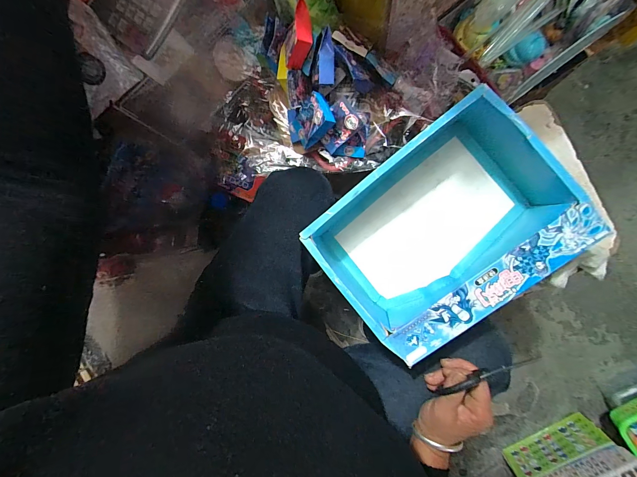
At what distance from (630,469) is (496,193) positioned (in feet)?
2.528

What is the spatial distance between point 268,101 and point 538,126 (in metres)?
0.440

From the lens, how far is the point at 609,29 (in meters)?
0.497

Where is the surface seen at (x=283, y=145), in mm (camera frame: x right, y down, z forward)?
(-68, -181, 548)

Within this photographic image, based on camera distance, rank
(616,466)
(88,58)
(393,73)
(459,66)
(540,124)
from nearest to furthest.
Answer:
(88,58) → (540,124) → (393,73) → (459,66) → (616,466)

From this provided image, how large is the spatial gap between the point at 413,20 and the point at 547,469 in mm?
1043

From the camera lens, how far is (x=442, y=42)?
20.05 inches

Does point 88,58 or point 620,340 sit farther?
point 620,340

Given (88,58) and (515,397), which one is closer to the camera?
(88,58)

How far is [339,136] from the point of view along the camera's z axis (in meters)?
0.507

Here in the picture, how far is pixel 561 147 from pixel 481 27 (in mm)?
291

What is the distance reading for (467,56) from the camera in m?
0.520

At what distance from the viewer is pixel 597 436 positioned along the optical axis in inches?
27.54

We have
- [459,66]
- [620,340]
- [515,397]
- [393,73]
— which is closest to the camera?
[393,73]

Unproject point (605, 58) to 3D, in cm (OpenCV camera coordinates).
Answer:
(68.8, -43.3, 68.1)

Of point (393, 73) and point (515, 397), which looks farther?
point (515, 397)

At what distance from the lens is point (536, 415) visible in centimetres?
80.2

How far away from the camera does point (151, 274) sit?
1.008 meters

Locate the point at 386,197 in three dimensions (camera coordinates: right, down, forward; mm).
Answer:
(99, -60, 417)

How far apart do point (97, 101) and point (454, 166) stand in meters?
0.498

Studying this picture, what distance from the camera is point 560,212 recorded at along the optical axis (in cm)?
31.6

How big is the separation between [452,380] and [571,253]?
188 millimetres

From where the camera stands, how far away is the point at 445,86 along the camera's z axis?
1.777 feet
